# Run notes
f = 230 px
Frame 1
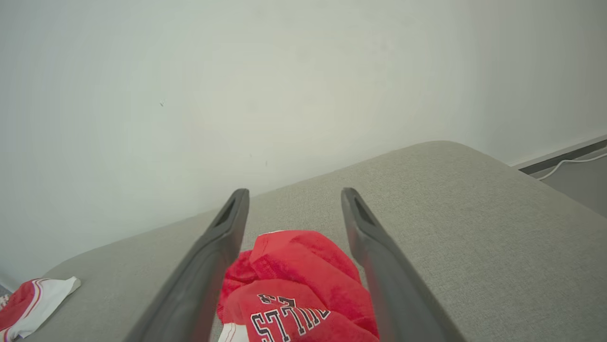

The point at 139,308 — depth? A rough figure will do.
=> approximately 318 mm
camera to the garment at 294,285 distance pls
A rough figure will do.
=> approximately 210 mm
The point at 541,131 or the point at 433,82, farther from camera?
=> the point at 541,131
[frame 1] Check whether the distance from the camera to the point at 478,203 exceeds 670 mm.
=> no
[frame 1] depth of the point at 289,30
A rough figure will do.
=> approximately 518 mm
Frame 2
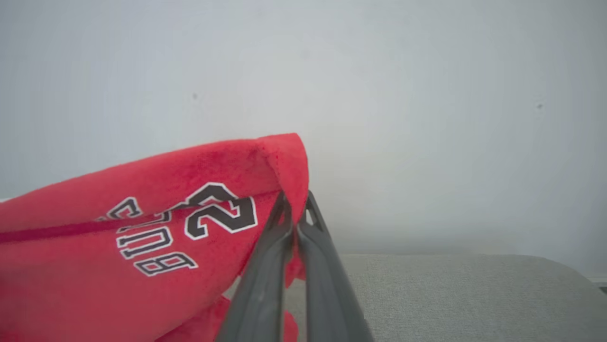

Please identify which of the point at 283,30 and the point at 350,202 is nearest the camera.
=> the point at 283,30
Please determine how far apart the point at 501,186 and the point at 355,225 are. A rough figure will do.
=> approximately 277 mm
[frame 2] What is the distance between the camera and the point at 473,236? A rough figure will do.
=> approximately 474 mm
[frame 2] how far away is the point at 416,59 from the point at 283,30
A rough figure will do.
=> approximately 189 mm
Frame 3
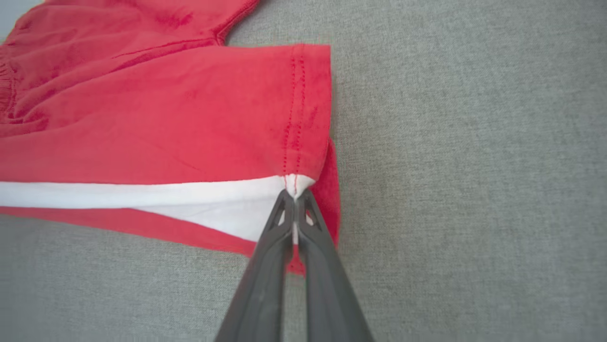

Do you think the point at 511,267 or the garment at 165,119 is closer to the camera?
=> the point at 511,267
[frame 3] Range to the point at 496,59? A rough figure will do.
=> approximately 119 mm
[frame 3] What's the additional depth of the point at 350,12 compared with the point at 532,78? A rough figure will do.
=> approximately 35 mm
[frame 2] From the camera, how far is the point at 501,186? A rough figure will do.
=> approximately 400 mm
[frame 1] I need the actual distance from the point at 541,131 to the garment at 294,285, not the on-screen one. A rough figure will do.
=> approximately 920 mm
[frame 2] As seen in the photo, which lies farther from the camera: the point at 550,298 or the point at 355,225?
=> the point at 355,225
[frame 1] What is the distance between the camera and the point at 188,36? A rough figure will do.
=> approximately 507 mm
